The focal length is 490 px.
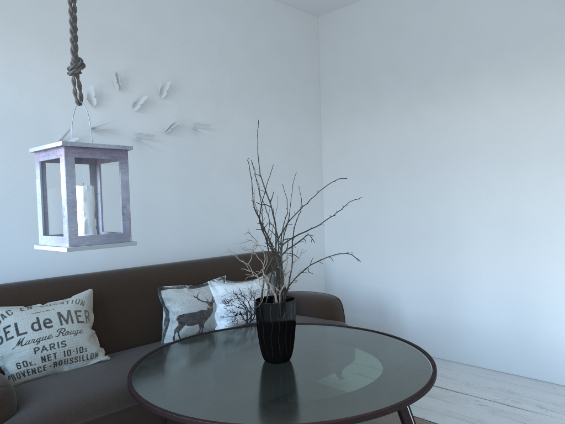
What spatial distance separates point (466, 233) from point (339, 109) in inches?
59.5

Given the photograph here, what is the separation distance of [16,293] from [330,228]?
2.60 metres

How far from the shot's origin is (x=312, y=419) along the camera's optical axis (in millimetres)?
1552

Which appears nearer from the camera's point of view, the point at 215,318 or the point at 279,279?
the point at 279,279

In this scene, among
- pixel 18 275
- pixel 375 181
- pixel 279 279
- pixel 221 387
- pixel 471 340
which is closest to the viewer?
pixel 221 387

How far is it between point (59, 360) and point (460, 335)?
2.63 metres

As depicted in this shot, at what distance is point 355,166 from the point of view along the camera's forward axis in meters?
4.09

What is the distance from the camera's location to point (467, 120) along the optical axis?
3396 millimetres

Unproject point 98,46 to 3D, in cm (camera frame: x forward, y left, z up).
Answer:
(289, 109, 103)

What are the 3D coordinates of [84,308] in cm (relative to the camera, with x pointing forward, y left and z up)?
(243, 98, -44)

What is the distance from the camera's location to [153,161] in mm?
3148

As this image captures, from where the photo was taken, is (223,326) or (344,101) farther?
(344,101)

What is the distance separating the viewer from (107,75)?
2.93 m

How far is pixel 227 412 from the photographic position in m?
1.63

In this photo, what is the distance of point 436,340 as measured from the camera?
3.64 m

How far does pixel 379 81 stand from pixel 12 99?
2.59 metres

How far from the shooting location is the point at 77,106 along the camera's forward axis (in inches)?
110

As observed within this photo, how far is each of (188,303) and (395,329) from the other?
6.11 feet

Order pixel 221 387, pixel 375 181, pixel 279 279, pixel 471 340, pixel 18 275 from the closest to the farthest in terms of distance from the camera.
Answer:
pixel 221 387, pixel 279 279, pixel 18 275, pixel 471 340, pixel 375 181

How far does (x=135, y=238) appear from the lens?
3062 mm

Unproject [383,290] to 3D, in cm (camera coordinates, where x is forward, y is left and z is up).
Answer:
(395, -81, -56)

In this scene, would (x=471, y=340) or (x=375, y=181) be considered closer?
(x=471, y=340)

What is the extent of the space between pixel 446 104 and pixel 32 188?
274 cm
